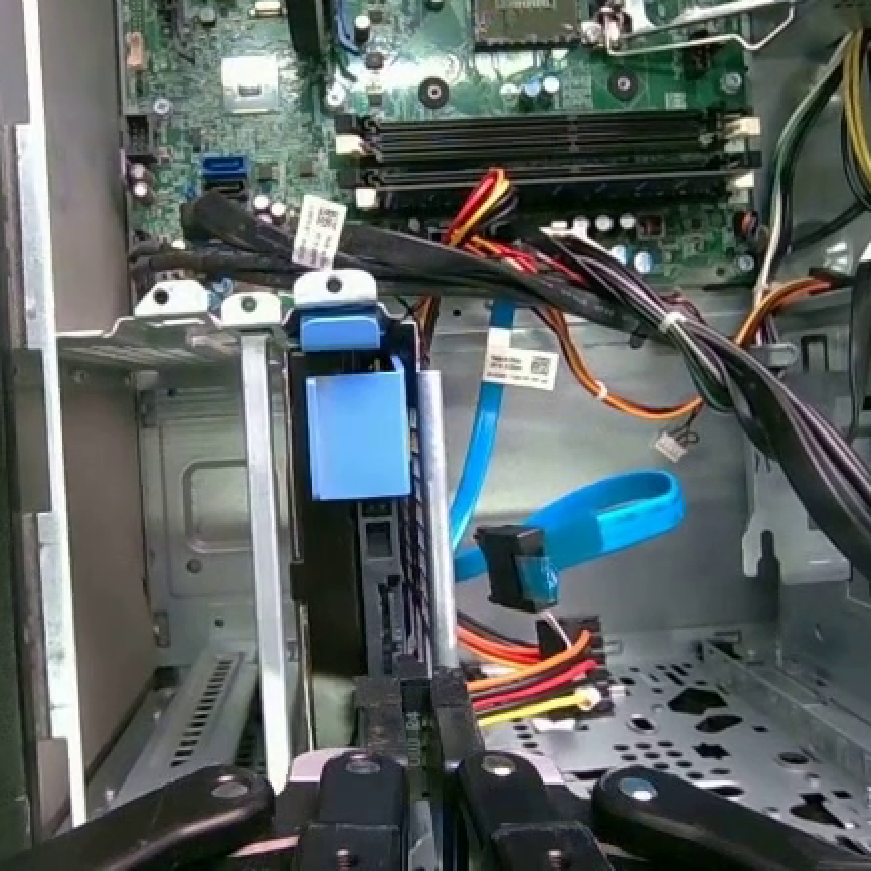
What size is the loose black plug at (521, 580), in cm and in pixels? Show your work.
Physical size ≈ 2.3 cm
Edges: (509, 525), (529, 612)
Size in the image = √((529 - 509)² + (612 - 525)²) = 89 px
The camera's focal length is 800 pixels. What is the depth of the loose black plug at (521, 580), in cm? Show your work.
Depth = focal length × physical size / size in the image = 800 × 2.3 / 89 = 20.7 cm
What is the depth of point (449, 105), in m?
0.310
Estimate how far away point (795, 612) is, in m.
0.309
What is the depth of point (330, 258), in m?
0.237
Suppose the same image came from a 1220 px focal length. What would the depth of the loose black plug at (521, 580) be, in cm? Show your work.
Depth = focal length × physical size / size in the image = 1220 × 2.3 / 89 = 31.5 cm
